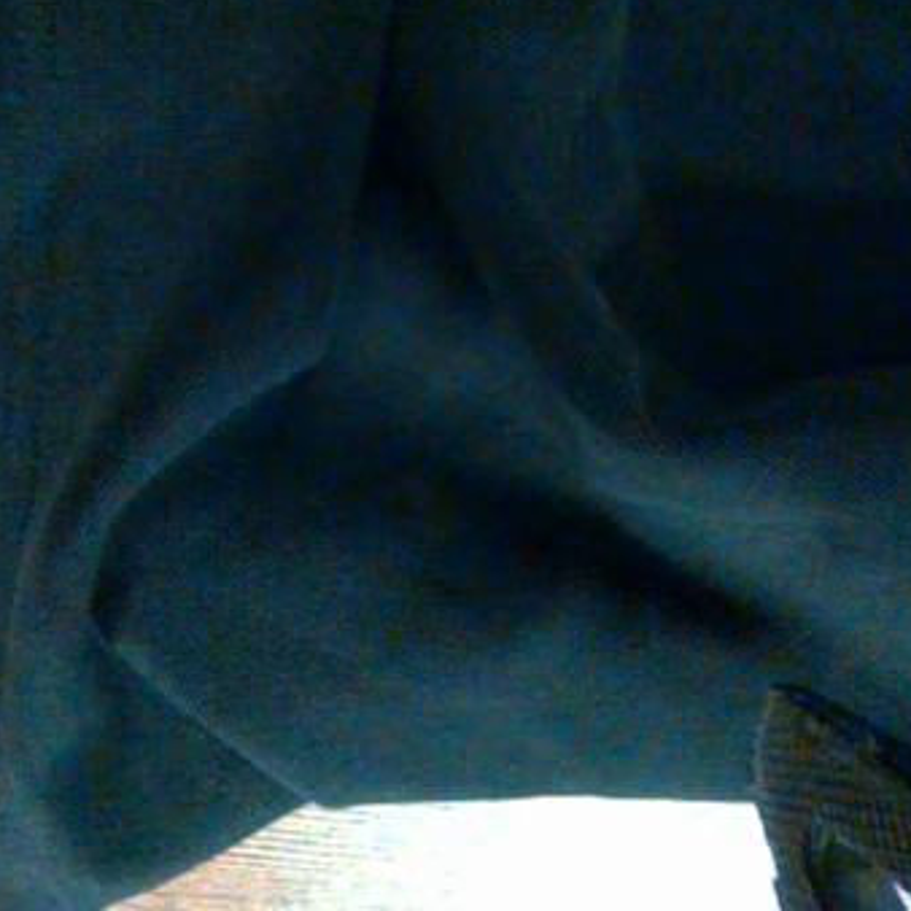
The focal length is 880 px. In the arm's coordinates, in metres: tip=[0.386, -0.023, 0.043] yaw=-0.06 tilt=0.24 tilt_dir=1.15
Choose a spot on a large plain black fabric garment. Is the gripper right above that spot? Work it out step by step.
Large plain black fabric garment: pixel (561, 308)
Going straight down, the gripper lands at: (309, 572)
Error right in the image ≈ 0.039 m
Error up in the image ≈ 0.041 m
Image right, in the arm's axes = (cos(yaw), sin(yaw)) = (cos(-0.06), sin(-0.06)) = (0.998, -0.060)
Image up, in the arm's axes = (-sin(yaw), cos(yaw)) = (0.060, 0.998)
Move = error right × image right + error up × image up = 0.039 × (0.998, -0.060) + 0.041 × (0.060, 0.998) = (0.041, 0.039) m
New position = tip + move = (0.386, -0.023) + (0.041, 0.039) = (0.427, 0.016) m
Distance to move = √(0.041² + 0.039²) = 0.057 m
Lined up (within 0.02 m)? 0.057 ≥ 0.02, so no
